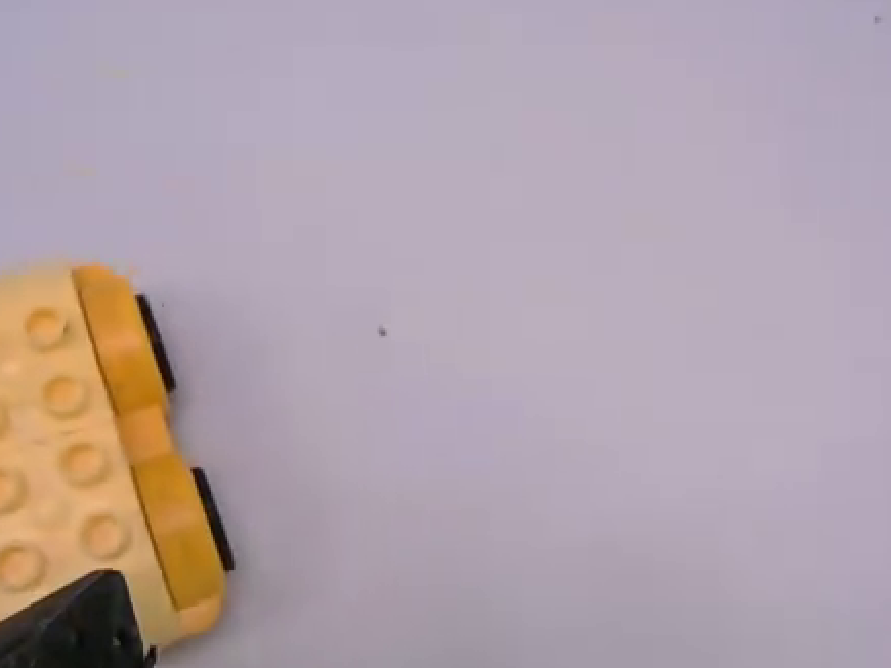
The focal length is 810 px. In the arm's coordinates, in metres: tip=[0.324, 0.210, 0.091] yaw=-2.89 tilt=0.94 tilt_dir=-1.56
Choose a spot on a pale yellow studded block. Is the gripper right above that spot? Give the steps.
Pale yellow studded block: pixel (46, 501)
Where the gripper would land: (374, 660)
Gap right in the image ~ -0.075 m
Gap up in the image ~ 0.026 m
Image right, in the arm's axes = (cos(yaw), sin(yaw)) = (cos(-2.89), sin(-2.89)) = (-0.969, -0.249)
Image up, in the arm's axes = (-sin(yaw), cos(yaw)) = (0.249, -0.969)
Move = gap right * image right + gap up * image up = -0.075 * (-0.969, -0.249) + 0.026 * (0.249, -0.969) = (0.079, -0.007) m
Goal = tip + move = (0.324, 0.210) + (0.079, -0.007) = (0.403, 0.203) m
Length of the move = sqrt(0.079**2 + (-0.007)**2) = 0.079 m
Lined up (within 0.02 m)? 0.079 >= 0.02, so no
